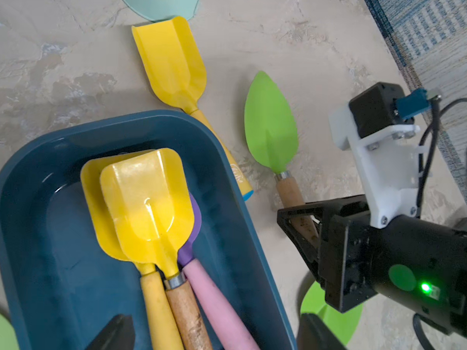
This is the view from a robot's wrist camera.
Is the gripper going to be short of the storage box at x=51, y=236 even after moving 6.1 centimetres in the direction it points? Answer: Yes
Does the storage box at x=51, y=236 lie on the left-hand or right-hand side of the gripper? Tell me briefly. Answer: Confirmed: left.
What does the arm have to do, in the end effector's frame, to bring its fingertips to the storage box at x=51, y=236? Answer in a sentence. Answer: It's 13.6 centimetres to the left, 4.6 centimetres down and 10.8 centimetres forward in the gripper's frame.
